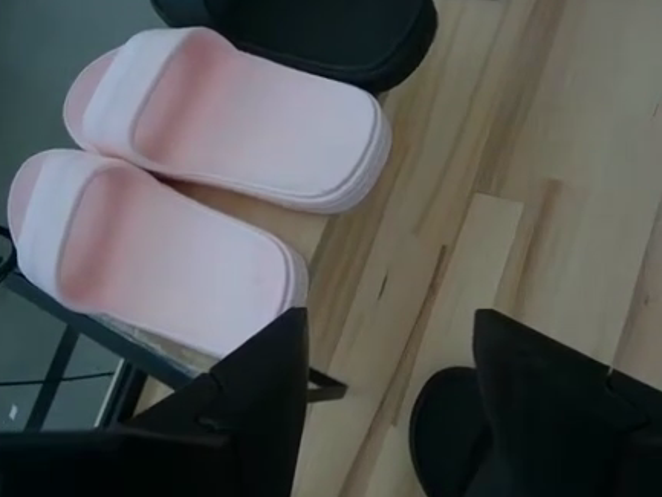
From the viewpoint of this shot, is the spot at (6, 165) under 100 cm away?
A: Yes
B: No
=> B
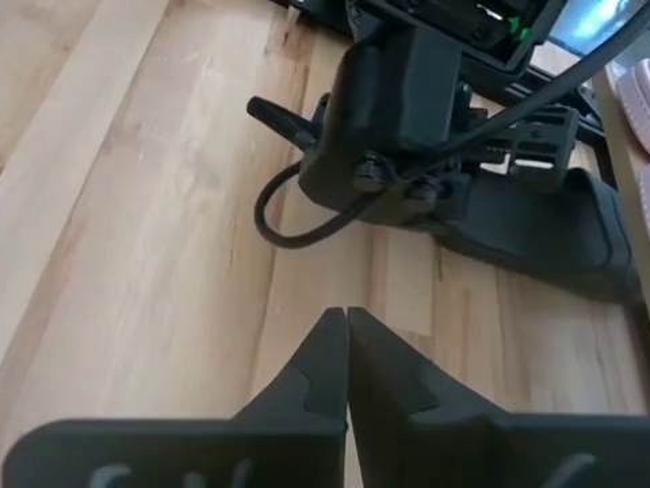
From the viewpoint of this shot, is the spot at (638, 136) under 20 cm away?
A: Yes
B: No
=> B
